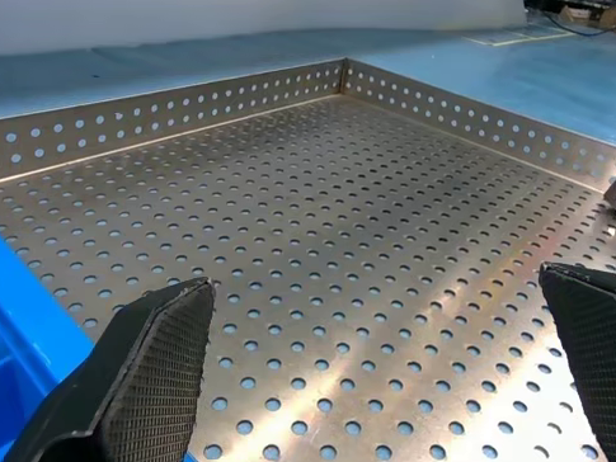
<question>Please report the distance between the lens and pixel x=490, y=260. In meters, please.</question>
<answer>It's 0.303 meters away.</answer>
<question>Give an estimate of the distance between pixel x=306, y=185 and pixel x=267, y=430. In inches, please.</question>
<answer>It comes to 8.0 inches.</answer>
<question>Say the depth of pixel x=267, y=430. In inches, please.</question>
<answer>Its depth is about 7.6 inches.</answer>
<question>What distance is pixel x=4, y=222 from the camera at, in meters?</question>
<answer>About 0.290 meters.</answer>
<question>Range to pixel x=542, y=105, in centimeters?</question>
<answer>Somewhere near 60.7 centimeters.</answer>
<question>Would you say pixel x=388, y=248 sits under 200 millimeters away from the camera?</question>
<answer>no</answer>
